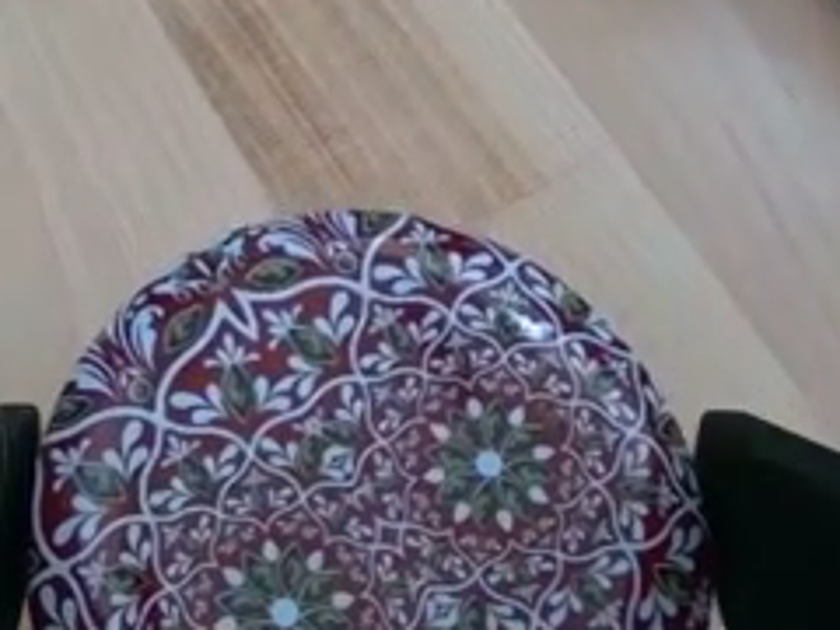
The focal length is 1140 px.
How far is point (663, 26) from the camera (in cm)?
17.0
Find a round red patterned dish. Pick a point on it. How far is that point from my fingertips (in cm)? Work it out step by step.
Where the fingertips would meet: at (364, 457), depth ≈ 11.0 cm
Round red patterned dish: at (376, 603), depth ≈ 9.6 cm
Ahead = object depth − fingertip depth = 9.6 − 11.0 = -1.4 cm
Right of the fingertips ≈ 0.0 cm
Down from the fingertips ≈ 1.0 cm
Distance = √(ahead² + right² + down²) = √((-1.4)² + 0.0² + 1.0²) = 1.7 cm
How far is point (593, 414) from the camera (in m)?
0.10
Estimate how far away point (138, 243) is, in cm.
15.2
